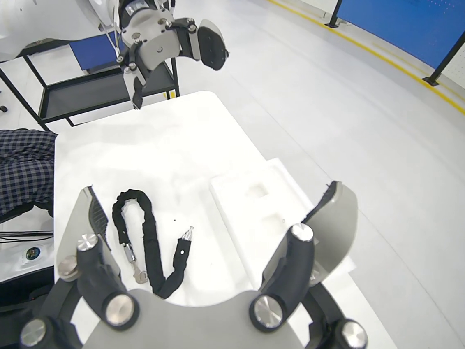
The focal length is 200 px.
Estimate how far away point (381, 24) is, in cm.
193.2
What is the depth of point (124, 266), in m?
0.43
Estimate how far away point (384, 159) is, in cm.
128.3
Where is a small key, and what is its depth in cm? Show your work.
Pixel: (140, 275)
Opposite edges: (132, 262), (144, 282)
Apparent span = √((144 - 132)² + (282 - 262)²) = 23 px
Real span ≈ 5.2 cm
Distance = focal length × real span / apparent span = 200 × 5.2 / 23 = 45.2 cm
